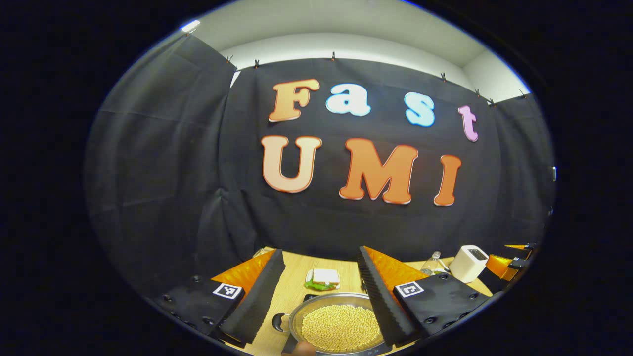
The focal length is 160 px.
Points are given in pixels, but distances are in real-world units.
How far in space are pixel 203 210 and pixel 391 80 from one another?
3.971ft

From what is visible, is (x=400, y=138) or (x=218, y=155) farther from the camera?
(x=218, y=155)

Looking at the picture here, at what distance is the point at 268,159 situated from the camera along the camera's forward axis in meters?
0.69

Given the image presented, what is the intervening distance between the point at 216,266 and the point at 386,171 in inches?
41.49

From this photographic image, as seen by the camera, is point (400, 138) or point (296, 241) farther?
point (296, 241)

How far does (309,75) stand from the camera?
2.081ft

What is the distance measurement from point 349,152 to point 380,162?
0.14m

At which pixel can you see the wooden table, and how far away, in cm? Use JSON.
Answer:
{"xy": [296, 282], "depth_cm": 49.0}

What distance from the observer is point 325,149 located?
2.092 feet

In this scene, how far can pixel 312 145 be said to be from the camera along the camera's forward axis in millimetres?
637

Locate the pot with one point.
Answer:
[338, 324]

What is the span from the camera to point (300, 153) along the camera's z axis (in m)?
0.66

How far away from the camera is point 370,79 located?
0.58 metres

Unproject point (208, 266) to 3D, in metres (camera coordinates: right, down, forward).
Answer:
(-0.599, 0.555, 0.602)

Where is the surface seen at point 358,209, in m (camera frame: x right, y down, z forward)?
(0.187, 0.148, 0.653)

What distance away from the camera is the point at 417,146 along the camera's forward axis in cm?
55.9

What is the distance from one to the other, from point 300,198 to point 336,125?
38.9 cm

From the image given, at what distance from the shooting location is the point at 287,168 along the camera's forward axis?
68.9 centimetres
